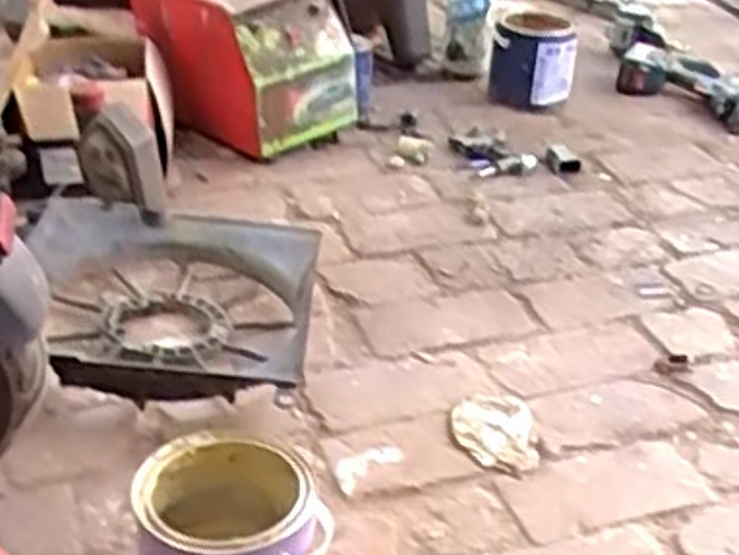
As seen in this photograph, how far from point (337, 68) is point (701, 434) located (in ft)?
2.85

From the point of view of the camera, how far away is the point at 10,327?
3.152 feet

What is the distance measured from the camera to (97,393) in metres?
1.27

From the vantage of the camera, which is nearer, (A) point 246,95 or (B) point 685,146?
(A) point 246,95

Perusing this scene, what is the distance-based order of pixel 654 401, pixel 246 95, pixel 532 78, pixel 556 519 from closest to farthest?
1. pixel 556 519
2. pixel 654 401
3. pixel 246 95
4. pixel 532 78

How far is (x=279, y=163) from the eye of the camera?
1.79 m

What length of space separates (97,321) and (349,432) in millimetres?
367

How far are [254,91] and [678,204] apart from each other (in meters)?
0.73

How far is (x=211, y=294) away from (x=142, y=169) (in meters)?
0.19

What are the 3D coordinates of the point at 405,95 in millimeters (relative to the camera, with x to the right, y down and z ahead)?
(70, -350, 2133)

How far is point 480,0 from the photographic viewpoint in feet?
6.99

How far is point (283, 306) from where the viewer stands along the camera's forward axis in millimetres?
1454

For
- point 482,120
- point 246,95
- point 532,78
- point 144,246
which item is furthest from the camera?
point 532,78

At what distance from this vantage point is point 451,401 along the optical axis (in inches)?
52.33

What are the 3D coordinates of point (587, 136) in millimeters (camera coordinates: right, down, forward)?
(404, -262, 2034)

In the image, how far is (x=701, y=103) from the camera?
7.081 ft

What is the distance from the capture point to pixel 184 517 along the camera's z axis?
1023 mm

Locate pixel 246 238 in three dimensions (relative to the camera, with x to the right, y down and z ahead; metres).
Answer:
(-0.167, -0.052, 1.510)

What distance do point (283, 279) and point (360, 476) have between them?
1.176ft

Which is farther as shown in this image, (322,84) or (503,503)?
(322,84)

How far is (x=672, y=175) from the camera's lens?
6.328ft

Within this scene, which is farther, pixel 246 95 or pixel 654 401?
pixel 246 95

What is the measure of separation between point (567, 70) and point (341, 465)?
115.2cm
